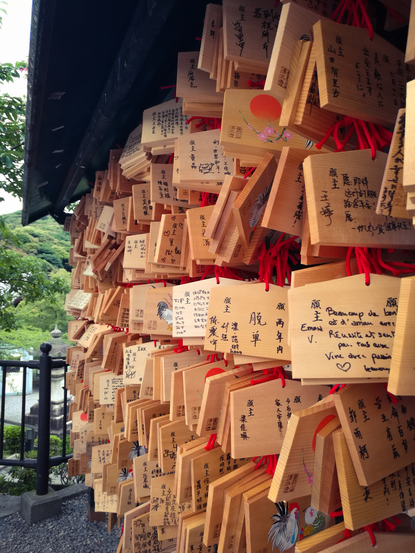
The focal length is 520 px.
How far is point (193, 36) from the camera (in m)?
1.659
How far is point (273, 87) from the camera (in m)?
0.982
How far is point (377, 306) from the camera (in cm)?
94.5
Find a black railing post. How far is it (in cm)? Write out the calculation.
Location: (44, 420)
Edge pixels: (41, 494), (46, 342)
Size in the image = sqrt((46 - 41)^2 + (494 - 342)^2) = 152 px
Physical size: about 112.2 cm
Distance = focal length * physical size / size in the image = 520 * 112.2 / 152 = 383.8 cm
